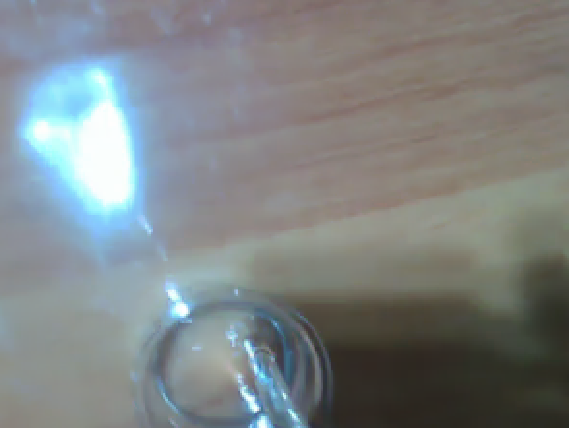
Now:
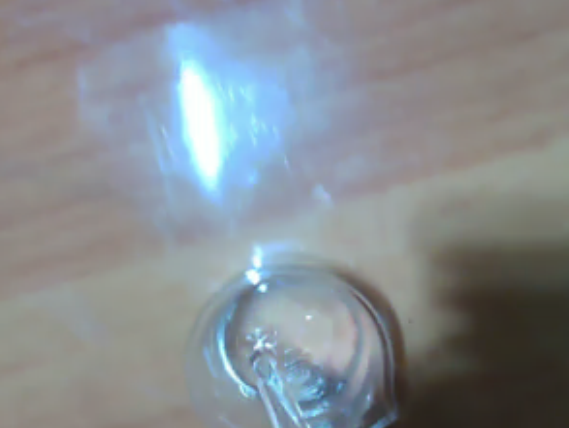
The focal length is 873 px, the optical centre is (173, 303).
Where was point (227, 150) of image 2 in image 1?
[163, 177]
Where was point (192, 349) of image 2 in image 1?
[123, 371]
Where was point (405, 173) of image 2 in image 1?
[330, 211]
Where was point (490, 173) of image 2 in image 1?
[407, 216]
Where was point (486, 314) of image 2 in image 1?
[398, 347]
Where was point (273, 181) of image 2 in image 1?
[206, 210]
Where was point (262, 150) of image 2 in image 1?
[197, 179]
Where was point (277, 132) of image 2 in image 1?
[212, 164]
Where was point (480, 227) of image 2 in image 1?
[396, 266]
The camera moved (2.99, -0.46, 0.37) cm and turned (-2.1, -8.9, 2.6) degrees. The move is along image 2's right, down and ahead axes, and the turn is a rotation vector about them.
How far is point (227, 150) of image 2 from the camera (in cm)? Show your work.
Same point in image 1: (163, 177)
Lens distortion: small
Corrected for the turn = (163, 177) rotated by (2.1, 8.9, -2.6) degrees = (293, 140)
Disparity in x = 293 - 227 = 66 px
Pixels from centre = 293 - 173 = 120 px
Depth = (focal length × move right - pixels from centre × move ahead) / disparity = (873 × 2.99 - 120 × 0.37) / 66 = (2610.27 - 44.4) / 66 = 2565.87 / 66 = 38.9 cm
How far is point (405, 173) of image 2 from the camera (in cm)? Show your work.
Same point in image 1: (330, 211)
Lens distortion: small
Corrected for the turn = (330, 211) rotated by (2.1, 8.9, -2.6) degrees = (471, 163)
Disparity in x = 471 - 405 = 66 px
Pixels from centre = 471 - 173 = 298 px
Depth = (focal length × move right - pixels from centre × move ahead) / disparity = (873 × 2.99 - 298 × 0.37) / 66 = (2610.27 - 110.26) / 66 = 2500.01 / 66 = 37.9 cm
